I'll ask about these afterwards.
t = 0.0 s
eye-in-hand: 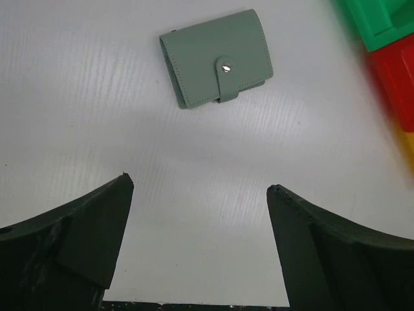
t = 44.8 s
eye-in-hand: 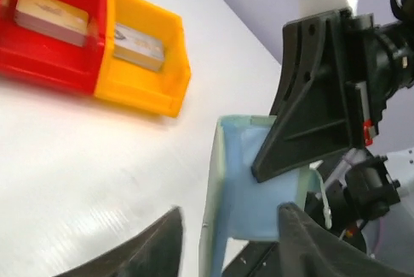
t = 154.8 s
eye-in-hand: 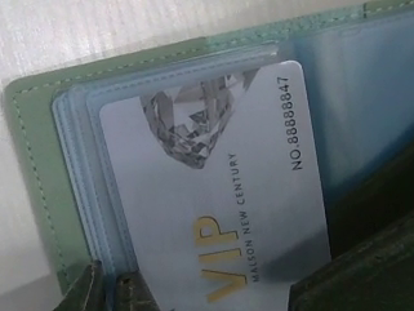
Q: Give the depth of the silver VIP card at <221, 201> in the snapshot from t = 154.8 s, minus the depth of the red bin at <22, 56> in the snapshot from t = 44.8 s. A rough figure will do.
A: -237mm
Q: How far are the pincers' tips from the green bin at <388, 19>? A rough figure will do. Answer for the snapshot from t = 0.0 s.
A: 288mm
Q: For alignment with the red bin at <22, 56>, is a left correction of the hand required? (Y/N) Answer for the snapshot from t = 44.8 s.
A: Y
